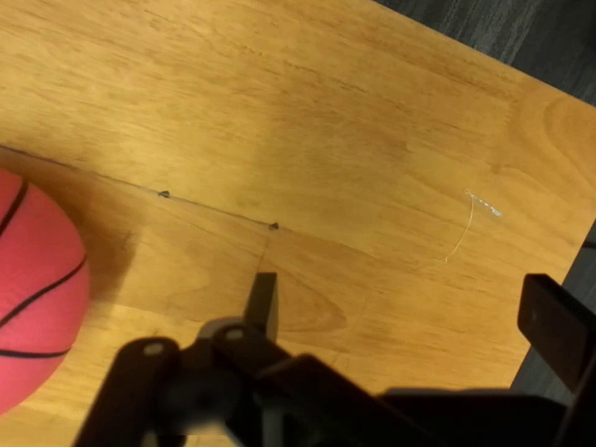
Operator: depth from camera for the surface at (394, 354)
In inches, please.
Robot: 13 inches
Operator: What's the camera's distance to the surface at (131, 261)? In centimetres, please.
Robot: 28 centimetres
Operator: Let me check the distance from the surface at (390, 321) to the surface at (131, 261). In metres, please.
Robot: 0.18 metres
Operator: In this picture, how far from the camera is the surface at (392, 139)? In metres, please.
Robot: 0.29 metres
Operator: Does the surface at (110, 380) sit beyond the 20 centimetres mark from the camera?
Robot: no
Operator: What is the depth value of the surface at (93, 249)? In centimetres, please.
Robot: 27 centimetres
